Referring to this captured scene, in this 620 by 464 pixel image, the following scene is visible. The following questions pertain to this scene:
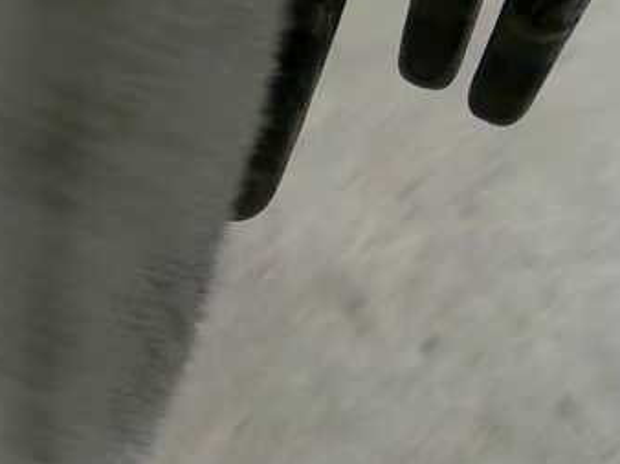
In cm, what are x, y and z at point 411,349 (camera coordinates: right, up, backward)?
(7.4, -8.7, -54.5)

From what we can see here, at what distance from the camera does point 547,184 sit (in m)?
0.593

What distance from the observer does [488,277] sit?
0.567 metres

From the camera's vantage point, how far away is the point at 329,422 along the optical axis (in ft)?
1.713

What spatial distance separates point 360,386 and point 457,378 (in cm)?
7.2

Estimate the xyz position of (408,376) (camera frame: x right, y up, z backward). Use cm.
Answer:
(7.1, -10.7, -53.9)

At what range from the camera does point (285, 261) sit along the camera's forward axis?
21.71 inches

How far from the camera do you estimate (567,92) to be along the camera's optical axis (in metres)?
0.617

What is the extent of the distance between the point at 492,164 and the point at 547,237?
0.231ft

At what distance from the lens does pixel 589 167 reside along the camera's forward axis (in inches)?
23.67

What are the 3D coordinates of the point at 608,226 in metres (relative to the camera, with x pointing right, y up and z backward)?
(0.227, 0.003, -0.589)

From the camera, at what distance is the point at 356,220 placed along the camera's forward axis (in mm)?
567

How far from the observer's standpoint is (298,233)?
0.559 meters

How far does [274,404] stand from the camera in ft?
1.709
